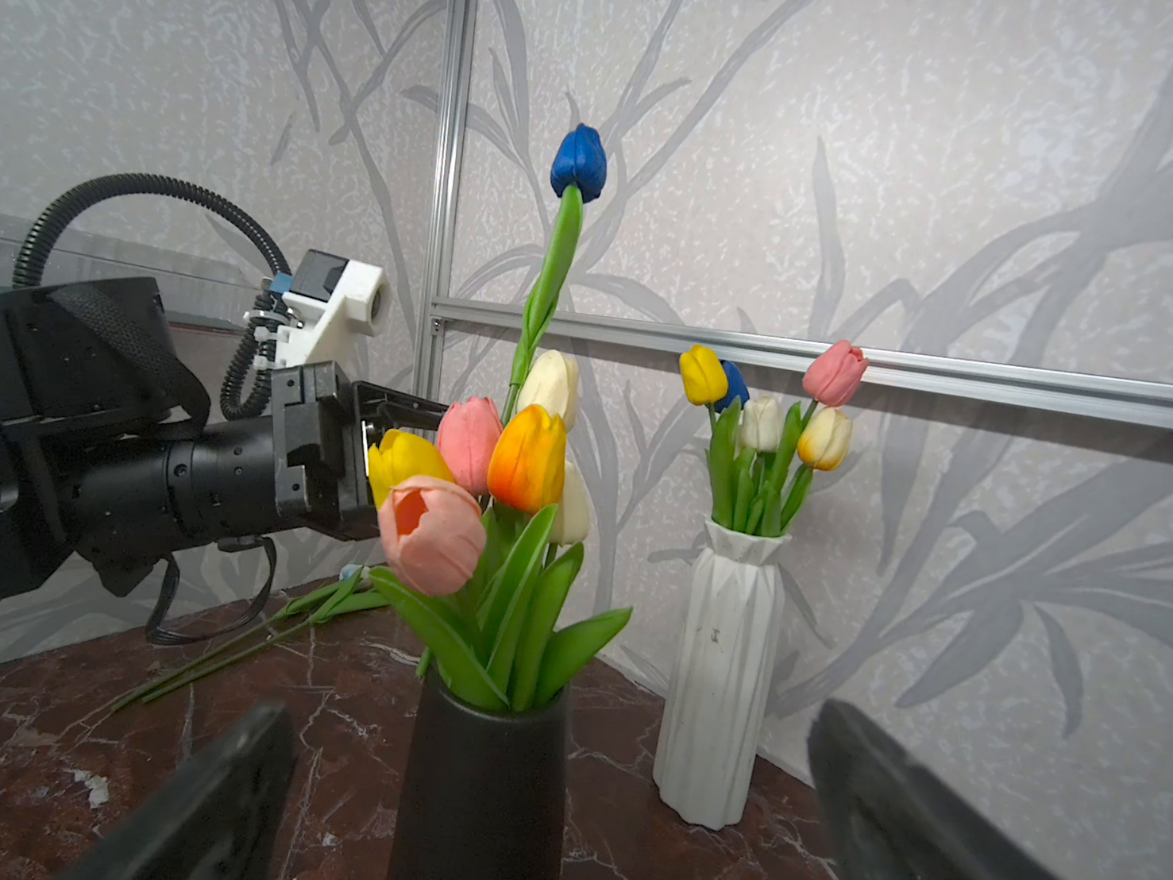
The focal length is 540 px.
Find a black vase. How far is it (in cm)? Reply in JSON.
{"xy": [483, 784], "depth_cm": 23.2}
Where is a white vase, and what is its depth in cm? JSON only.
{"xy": [716, 698], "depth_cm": 44.0}
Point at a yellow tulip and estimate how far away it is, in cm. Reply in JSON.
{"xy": [403, 457], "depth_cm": 21.0}
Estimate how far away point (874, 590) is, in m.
0.526
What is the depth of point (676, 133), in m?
0.645
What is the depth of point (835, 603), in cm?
54.8
